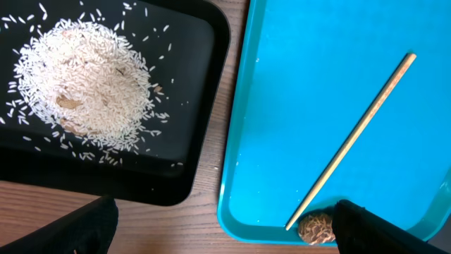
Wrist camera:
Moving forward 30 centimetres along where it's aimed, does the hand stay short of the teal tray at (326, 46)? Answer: nope
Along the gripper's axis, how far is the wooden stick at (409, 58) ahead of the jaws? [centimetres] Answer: About 16.6 centimetres.
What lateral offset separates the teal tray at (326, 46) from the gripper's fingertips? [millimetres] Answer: Close to 98 millimetres to the right.
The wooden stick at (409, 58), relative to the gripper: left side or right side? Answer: Right!
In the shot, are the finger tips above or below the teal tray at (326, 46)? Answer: In the shot, the finger tips are below the teal tray at (326, 46).
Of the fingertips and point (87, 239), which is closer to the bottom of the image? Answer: Point (87, 239) is closer to the bottom edge than the fingertips.
